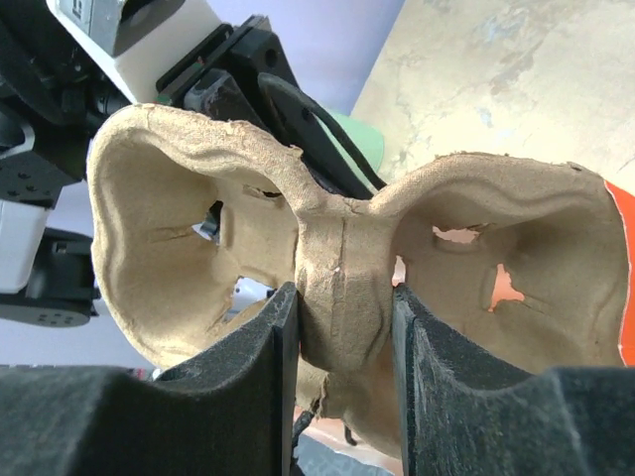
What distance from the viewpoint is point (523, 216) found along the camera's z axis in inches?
5.28

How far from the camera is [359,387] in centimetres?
14.9

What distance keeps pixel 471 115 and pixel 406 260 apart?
428mm

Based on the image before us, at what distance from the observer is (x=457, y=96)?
21.73 inches

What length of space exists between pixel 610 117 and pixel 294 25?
487mm

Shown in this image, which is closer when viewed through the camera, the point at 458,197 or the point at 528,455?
the point at 528,455

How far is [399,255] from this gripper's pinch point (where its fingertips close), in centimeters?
2.6

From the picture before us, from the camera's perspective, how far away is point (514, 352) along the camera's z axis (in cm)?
16.3

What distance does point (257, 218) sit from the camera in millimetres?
185

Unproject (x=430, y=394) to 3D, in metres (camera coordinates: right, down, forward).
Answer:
(0.020, 0.027, 0.074)

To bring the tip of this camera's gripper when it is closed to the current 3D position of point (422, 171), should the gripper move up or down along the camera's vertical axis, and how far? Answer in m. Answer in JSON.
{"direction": "up", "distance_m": 0.038}

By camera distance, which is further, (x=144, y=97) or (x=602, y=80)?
(x=602, y=80)

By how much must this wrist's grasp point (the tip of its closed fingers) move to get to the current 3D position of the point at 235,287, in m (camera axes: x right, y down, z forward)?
(-0.047, 0.005, 0.052)

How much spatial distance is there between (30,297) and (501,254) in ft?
1.478

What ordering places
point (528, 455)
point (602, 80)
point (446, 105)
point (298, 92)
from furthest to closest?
point (446, 105) → point (602, 80) → point (298, 92) → point (528, 455)

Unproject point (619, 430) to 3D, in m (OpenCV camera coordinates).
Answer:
(0.022, 0.014, 0.029)

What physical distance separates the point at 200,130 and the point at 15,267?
0.340 m

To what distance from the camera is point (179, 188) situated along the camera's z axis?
17.9cm

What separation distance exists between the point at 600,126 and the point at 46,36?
17.06 inches

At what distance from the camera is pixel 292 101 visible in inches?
8.21

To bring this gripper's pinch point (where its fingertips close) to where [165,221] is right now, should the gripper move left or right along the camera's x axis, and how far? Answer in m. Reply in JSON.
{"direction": "left", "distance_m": 0.073}

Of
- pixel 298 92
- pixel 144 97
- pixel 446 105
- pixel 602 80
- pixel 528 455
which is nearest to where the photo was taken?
pixel 528 455

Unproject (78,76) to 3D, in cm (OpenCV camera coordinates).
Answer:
(-11.8, -8.0, 22.4)

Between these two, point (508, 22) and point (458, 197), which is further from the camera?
point (508, 22)

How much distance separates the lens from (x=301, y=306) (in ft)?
0.432

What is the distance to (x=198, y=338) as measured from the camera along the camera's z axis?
7.30 inches
